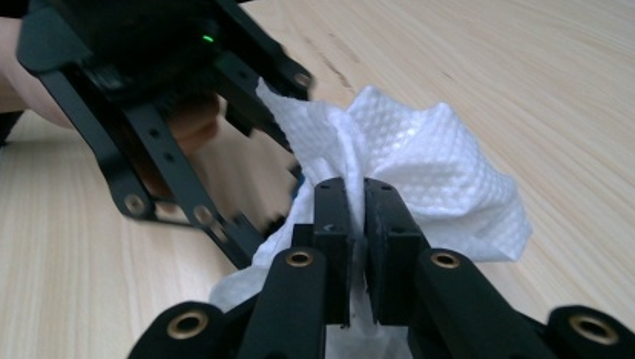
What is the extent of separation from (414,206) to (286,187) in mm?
122

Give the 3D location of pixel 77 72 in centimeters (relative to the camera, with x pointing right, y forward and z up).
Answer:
(-8.4, 11.7, 3.8)

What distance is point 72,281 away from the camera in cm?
17.9

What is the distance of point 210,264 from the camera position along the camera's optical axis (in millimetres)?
182

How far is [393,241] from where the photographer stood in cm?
6.9

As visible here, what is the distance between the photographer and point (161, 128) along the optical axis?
11.9 centimetres

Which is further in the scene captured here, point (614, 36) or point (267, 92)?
point (614, 36)

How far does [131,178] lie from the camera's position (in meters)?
0.115

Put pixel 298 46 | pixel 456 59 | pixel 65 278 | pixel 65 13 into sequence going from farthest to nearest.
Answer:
pixel 298 46, pixel 456 59, pixel 65 278, pixel 65 13

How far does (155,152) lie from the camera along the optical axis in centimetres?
11.7

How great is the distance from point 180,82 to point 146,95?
14 millimetres

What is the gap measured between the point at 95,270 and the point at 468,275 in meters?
0.196

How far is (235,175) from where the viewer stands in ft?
0.724

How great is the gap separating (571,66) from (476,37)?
83 millimetres

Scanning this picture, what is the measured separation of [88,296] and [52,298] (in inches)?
0.74

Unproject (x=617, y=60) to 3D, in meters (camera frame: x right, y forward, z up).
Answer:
(0.254, 0.281, 0.101)

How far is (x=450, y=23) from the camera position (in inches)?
13.16

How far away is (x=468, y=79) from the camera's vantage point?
274 millimetres

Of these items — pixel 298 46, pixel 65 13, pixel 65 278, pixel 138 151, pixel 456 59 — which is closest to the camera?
pixel 65 13

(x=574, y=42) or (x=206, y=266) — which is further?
(x=574, y=42)

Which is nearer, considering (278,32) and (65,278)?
(65,278)

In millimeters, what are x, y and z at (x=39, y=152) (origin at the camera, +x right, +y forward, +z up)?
(-205, 244, 20)
